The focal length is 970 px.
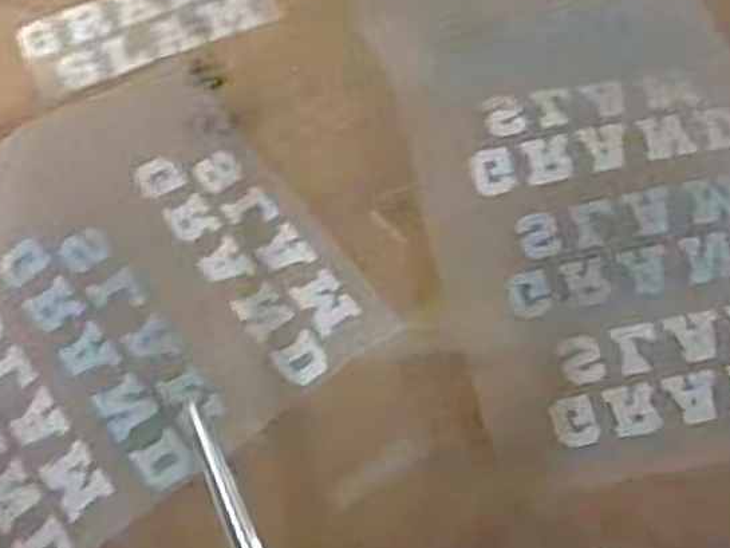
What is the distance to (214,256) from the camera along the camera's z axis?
1.002 feet

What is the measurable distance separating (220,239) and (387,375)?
68mm

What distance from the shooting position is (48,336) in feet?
0.912

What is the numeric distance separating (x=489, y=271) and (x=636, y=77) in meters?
0.086

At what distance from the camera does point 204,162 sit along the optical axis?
31.9cm

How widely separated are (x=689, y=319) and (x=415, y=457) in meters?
0.094

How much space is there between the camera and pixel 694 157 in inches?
13.14

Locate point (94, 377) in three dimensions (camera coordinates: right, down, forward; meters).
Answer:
(-0.078, 0.030, 0.274)

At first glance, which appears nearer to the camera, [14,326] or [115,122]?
[14,326]

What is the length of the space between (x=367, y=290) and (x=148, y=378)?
3.00 inches

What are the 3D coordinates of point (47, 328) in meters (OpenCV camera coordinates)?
(-0.094, 0.016, 0.279)

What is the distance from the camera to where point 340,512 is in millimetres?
287

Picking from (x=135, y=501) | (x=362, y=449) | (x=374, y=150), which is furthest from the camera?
(x=374, y=150)

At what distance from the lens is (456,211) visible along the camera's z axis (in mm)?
323

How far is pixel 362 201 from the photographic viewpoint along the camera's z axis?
12.69 inches

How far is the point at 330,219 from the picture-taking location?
1.047 ft

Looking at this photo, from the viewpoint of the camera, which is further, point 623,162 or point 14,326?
point 623,162

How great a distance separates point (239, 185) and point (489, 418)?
0.107m

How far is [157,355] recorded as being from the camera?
0.282 metres

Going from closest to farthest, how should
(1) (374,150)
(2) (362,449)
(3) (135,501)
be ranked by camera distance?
(3) (135,501), (2) (362,449), (1) (374,150)

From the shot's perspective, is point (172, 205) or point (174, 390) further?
point (172, 205)

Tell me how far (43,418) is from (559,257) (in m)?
0.166

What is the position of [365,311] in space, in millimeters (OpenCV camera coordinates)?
(-1, 12, 309)
